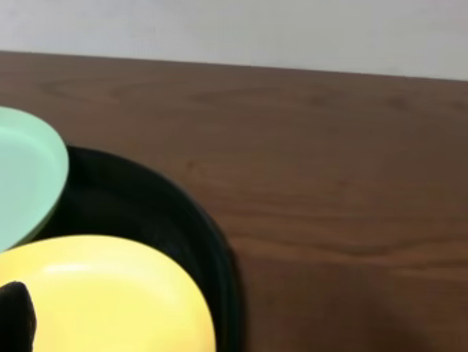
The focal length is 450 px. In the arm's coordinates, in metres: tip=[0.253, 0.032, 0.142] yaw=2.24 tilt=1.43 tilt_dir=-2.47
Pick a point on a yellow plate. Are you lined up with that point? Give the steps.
Yellow plate: pixel (124, 336)
Going straight down, the gripper lands: below the picture
Error right in the picture ~ -0.078 m
Error up in the picture ~ 0.105 m
Picture right, in the arm's axes = (cos(yaw), sin(yaw)) = (cos(2.24), sin(2.24)) = (-0.620, 0.784)
Picture up, in the arm's axes = (-sin(yaw), cos(yaw)) = (-0.784, -0.620)
Move = error right * picture right + error up * picture up = -0.078 * (-0.620, 0.784) + 0.105 * (-0.784, -0.620) = (-0.034, -0.126) m
Goal = tip + move = (0.253, 0.032) + (-0.034, -0.126) = (0.219, -0.094) m
Length of the move = sqrt((-0.034)**2 + (-0.126)**2) = 0.131 m
Lined up (within 0.02 m)? 0.131 >= 0.02, so no
